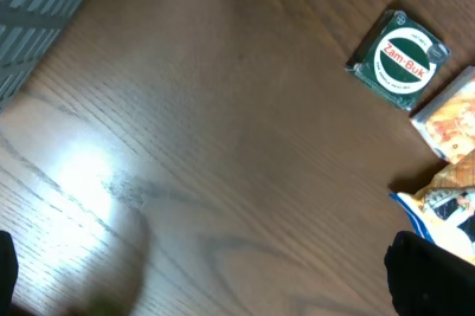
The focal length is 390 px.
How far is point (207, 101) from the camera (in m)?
0.349
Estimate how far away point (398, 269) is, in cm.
8.8
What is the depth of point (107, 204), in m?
0.359
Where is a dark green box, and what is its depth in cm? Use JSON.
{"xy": [397, 60], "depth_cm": 32.7}
